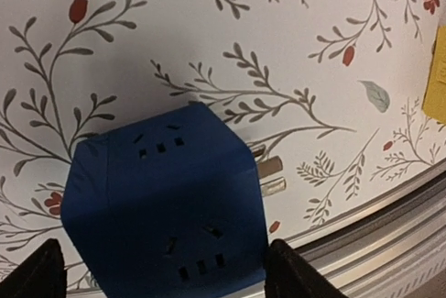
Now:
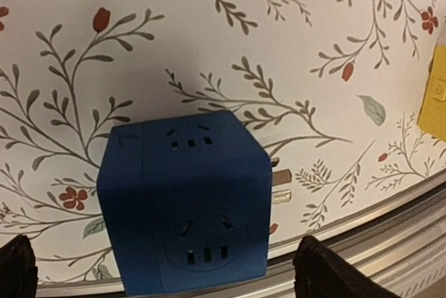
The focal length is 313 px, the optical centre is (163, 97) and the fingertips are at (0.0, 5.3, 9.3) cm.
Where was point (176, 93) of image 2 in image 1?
[163, 85]
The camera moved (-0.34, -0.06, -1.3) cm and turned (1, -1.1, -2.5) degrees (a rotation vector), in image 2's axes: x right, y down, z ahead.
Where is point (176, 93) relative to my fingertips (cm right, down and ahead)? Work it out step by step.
Same point in image 1: (163, 85)
Lens distortion: small
Without the rotation = (163, 85) rotated by (-1, 1.1, 2.5) degrees = (169, 91)
Disparity in x = 169 - 176 = -7 px, too small to triangulate
Depth by eye ≈ 15.0 cm
Right of the camera = (x - centre x) * depth / focal length = (176 - 163) * 15.0 / 313 = 0.6 cm
Down from the camera = (y - centre y) * depth / focal length = (93 - 97) * 15.0 / 313 = -0.2 cm
From the fingertips = (right, down, depth) - fingertips = (0.6, -0.2, 15.0) - (0.0, 5.3, 9.3) = (0.6, -5.5, 5.7) cm
If I closed now, would that point be between the fingertips? no
